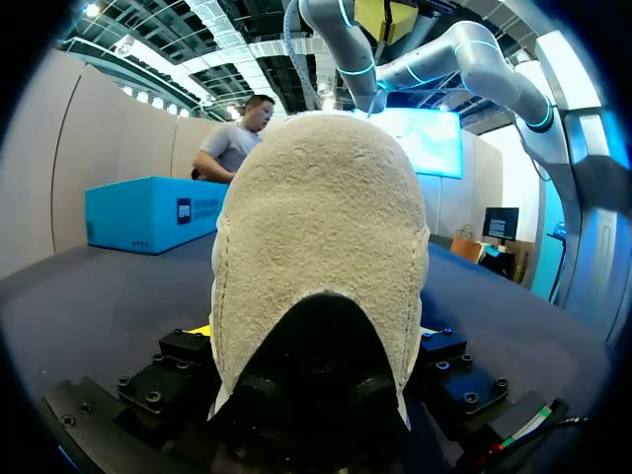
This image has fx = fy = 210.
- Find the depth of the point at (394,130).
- 164 cm
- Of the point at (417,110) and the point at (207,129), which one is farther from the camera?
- The point at (207,129)
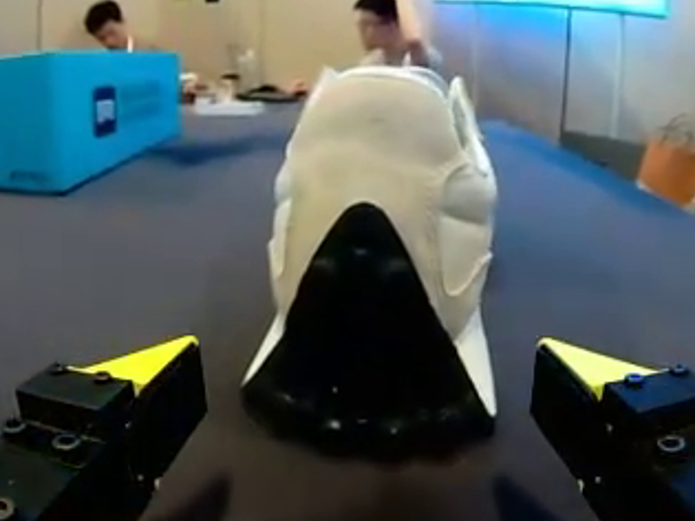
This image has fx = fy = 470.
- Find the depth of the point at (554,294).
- 26 cm
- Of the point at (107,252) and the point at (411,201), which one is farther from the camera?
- The point at (107,252)
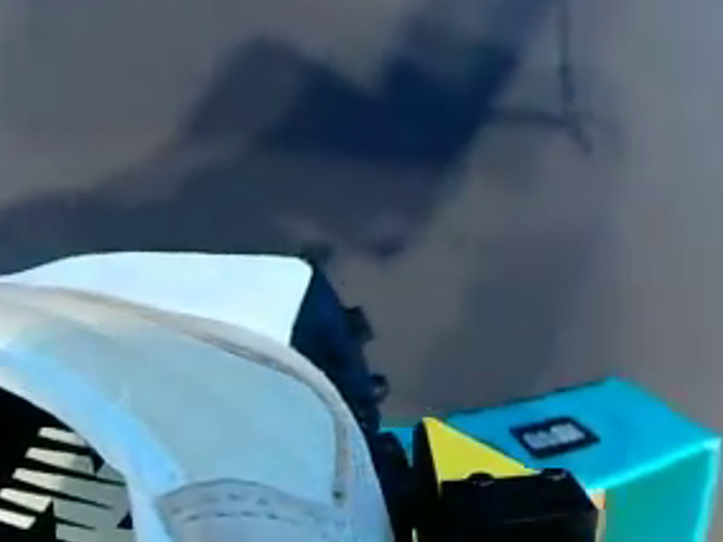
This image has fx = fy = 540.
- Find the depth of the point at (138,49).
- 35 cm
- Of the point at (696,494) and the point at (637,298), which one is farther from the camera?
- The point at (637,298)
